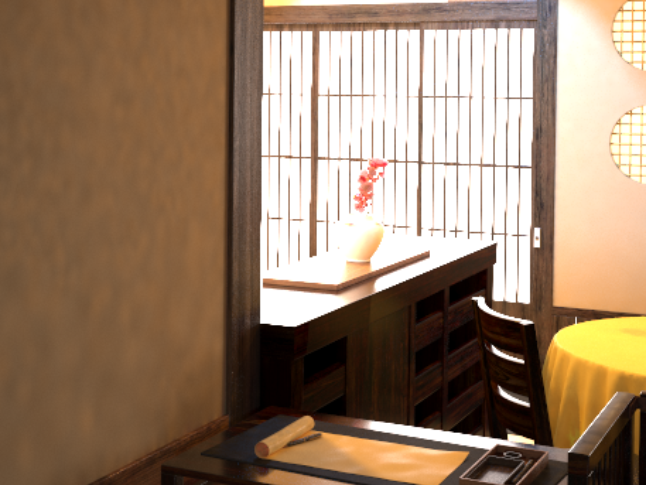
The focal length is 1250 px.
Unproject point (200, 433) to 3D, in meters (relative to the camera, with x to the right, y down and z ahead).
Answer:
(-0.32, 0.49, 3.26)

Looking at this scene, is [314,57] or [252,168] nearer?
[252,168]

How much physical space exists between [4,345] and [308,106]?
7.43 m

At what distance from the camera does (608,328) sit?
5.13 m

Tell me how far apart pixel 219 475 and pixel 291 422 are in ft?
1.54

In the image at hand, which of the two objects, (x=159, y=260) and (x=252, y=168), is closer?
(x=159, y=260)

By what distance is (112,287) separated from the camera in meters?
2.83

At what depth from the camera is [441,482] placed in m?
2.84

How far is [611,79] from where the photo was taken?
6840 millimetres

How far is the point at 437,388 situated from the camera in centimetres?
488

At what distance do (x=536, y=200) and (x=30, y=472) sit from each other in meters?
4.86

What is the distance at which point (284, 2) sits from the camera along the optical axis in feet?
24.6

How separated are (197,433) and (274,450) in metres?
0.33

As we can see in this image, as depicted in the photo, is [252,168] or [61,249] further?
[252,168]

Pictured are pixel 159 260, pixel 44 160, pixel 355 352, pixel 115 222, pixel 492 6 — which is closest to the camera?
pixel 44 160

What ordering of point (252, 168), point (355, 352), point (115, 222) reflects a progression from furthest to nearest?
point (355, 352) > point (252, 168) > point (115, 222)

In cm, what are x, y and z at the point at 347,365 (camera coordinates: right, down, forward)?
(7, 38, 396)

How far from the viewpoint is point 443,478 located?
2865 millimetres

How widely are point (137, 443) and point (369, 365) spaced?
1.31 meters

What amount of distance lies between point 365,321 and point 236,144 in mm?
938

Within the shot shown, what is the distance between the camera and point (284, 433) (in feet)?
9.99

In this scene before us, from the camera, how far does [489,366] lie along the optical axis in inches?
160

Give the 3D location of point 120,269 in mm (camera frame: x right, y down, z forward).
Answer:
(-462, 63, 2857)
